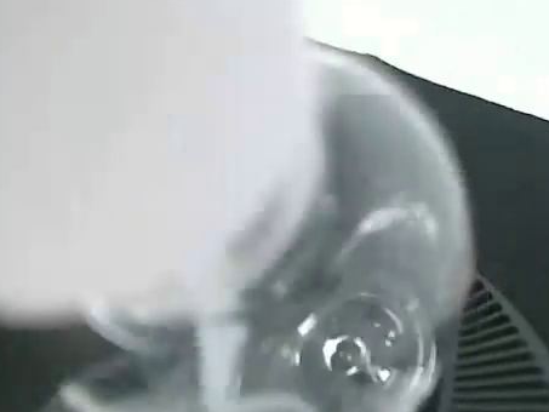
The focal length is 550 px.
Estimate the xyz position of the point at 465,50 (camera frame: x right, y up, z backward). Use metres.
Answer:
(0.109, 0.089, -0.307)

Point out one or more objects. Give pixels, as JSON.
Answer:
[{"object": "clear bottle", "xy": [339, 314]}]

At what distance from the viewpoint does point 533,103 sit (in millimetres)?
298

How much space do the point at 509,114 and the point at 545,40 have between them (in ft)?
0.183

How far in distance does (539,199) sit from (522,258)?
0.134ft

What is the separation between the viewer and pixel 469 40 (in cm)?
30.4

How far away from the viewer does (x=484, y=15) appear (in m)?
0.295

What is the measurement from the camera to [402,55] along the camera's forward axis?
1.079 ft

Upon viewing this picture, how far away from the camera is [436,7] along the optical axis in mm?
307

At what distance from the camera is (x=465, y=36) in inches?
11.99

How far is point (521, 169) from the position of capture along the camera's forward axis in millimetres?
226

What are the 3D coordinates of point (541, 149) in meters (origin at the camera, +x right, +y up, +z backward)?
(0.118, 0.025, -0.240)

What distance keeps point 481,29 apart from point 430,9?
0.103ft

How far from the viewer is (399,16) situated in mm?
321
